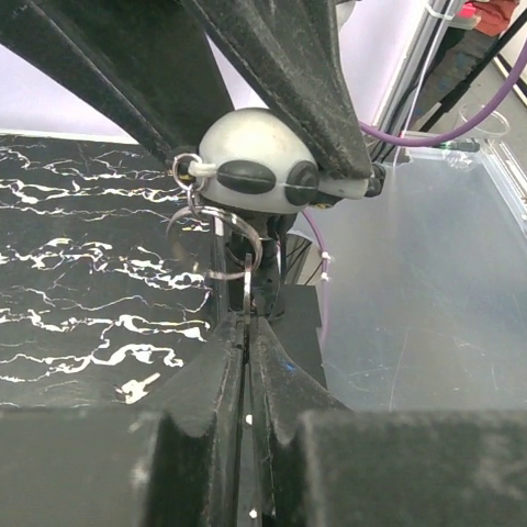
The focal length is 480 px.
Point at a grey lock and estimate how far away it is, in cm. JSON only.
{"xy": [257, 177], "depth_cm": 9.1}
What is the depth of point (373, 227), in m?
0.72
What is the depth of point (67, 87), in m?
0.10
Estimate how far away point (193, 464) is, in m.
0.05
